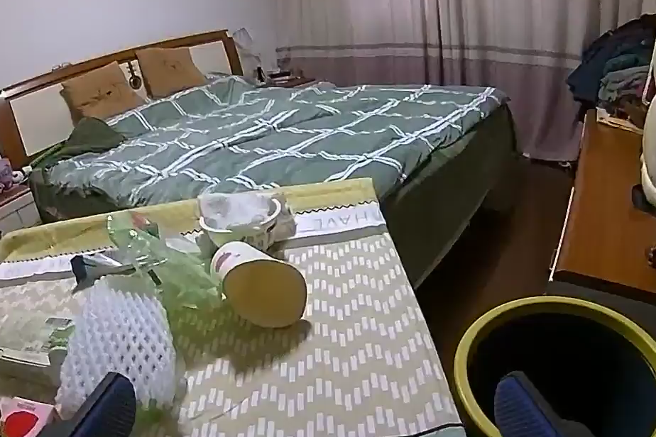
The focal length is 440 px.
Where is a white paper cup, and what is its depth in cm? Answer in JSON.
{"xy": [265, 289], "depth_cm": 37.4}
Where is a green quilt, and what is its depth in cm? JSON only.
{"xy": [225, 136], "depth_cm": 174.0}
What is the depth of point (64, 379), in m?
0.258
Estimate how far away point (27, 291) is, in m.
0.501
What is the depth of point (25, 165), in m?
2.093
